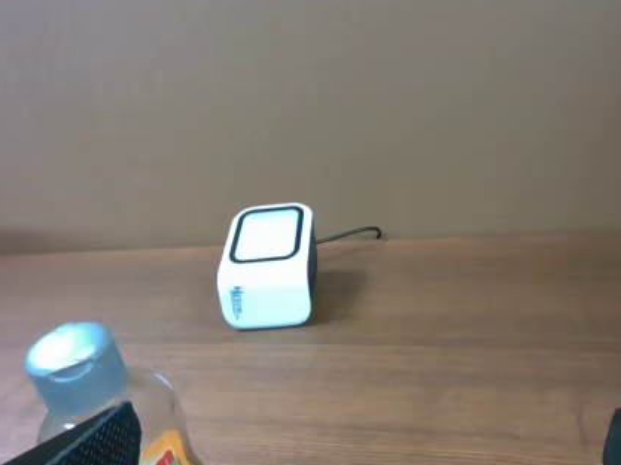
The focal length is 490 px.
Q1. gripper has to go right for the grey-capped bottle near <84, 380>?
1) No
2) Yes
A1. 1)

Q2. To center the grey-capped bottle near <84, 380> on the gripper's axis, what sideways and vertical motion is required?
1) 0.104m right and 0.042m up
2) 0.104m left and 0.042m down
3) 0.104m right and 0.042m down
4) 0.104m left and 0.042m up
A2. 2)

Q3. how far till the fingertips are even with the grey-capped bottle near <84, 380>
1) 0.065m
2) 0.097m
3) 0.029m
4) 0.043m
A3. 1)

